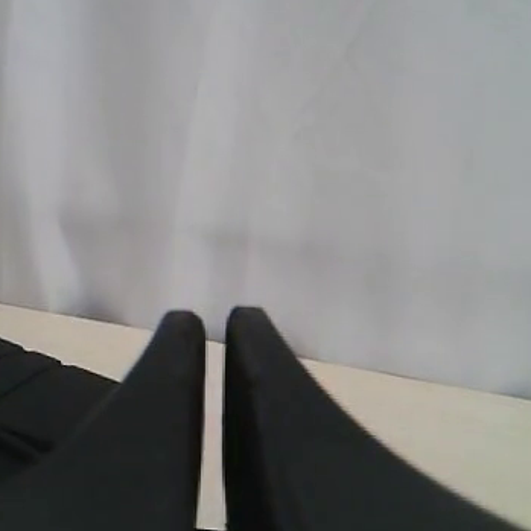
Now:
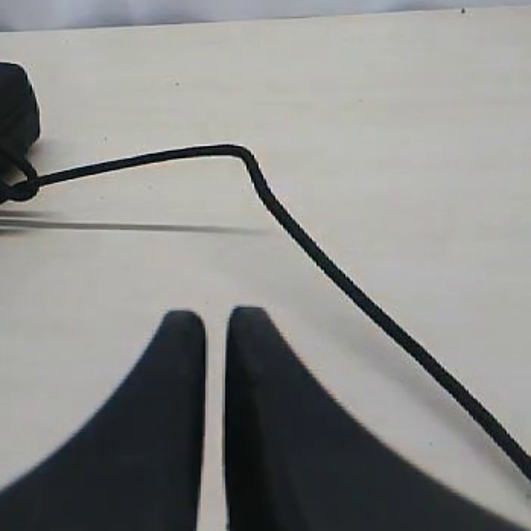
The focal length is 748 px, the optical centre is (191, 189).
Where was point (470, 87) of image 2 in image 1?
out of view
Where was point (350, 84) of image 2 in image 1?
[459, 477]
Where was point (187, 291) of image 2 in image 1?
out of view
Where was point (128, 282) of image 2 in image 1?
out of view
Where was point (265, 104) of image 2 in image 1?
hidden
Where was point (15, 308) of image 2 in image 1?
out of view
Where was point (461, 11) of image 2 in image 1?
out of view
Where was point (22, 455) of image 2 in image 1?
out of view
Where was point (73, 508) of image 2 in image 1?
on the gripper
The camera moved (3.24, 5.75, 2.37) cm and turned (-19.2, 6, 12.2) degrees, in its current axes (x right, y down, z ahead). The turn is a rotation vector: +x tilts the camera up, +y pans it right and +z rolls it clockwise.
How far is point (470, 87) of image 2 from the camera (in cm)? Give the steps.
Match in image 1: out of view, so can't triangulate
Depth by eye: about 56.5 cm
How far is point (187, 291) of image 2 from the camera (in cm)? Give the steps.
Match in image 1: out of view, so can't triangulate
Depth by eye: about 40.7 cm
